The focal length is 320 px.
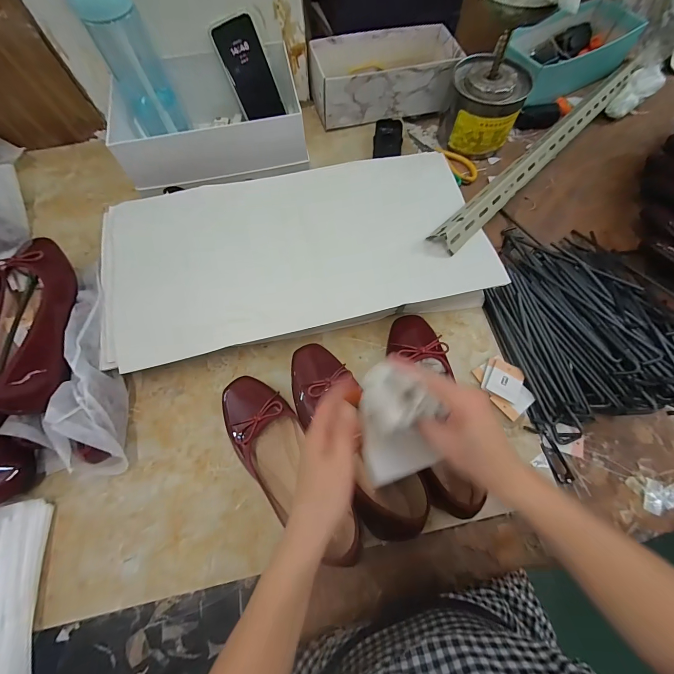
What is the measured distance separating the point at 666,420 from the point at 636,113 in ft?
2.073

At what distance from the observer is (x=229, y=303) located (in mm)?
489

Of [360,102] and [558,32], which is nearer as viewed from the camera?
[360,102]

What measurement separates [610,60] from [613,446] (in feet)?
2.606

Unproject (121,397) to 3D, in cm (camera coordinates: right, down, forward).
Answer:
(-28.6, 8.0, 42.3)

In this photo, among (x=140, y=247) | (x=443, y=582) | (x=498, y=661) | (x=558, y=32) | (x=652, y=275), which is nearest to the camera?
(x=498, y=661)

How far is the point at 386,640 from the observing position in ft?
1.076

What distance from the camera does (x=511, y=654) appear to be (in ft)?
0.796

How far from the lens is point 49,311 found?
407mm

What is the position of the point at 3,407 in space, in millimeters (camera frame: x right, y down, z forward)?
(-361, 76, 346)

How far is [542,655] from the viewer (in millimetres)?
243

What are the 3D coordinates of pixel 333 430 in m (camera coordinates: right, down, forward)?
(-0.003, 0.085, 0.292)

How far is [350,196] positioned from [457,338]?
28.6cm

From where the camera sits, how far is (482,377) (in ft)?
1.493

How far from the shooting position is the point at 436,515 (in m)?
0.393

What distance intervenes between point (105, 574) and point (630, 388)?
691mm

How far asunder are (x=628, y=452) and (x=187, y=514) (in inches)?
23.05

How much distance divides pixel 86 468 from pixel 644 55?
127.9 centimetres

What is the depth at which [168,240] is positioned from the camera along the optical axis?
1.607 feet

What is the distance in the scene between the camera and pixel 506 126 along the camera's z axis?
580 mm

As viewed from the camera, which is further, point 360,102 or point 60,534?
point 360,102

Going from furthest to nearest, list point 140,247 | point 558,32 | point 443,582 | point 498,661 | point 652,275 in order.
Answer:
point 558,32, point 652,275, point 140,247, point 443,582, point 498,661
